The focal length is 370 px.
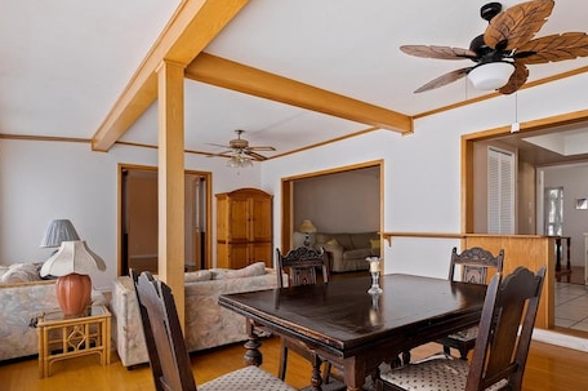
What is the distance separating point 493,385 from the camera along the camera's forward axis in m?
1.30

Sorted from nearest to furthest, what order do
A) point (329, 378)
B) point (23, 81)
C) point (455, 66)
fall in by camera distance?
point (329, 378), point (455, 66), point (23, 81)

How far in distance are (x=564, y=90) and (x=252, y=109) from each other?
10.4 feet

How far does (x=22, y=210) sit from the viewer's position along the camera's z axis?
5.66 metres

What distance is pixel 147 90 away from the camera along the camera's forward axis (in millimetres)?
3427

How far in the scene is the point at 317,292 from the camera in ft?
6.57

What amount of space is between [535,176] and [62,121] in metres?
8.08

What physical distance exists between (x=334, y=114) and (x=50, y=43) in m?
2.37

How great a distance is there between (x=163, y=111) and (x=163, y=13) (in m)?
0.67

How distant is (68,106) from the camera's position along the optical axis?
4.44m

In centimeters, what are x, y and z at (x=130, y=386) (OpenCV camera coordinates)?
(-114, 136, 265)

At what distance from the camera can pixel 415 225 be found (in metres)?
4.45

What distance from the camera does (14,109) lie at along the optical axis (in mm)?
4559

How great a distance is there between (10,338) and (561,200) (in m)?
8.66

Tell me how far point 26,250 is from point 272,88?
182 inches

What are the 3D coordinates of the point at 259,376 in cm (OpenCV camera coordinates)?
(-14, 78, 155)

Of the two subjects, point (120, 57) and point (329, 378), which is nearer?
point (329, 378)

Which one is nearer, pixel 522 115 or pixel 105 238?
pixel 522 115

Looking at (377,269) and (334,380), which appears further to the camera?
(334,380)

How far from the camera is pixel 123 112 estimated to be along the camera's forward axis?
13.4 feet

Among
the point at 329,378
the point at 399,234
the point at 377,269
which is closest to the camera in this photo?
the point at 377,269

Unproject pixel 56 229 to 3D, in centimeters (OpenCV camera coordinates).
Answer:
(-297, 45, 497)

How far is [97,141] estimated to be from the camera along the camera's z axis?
5.76 metres
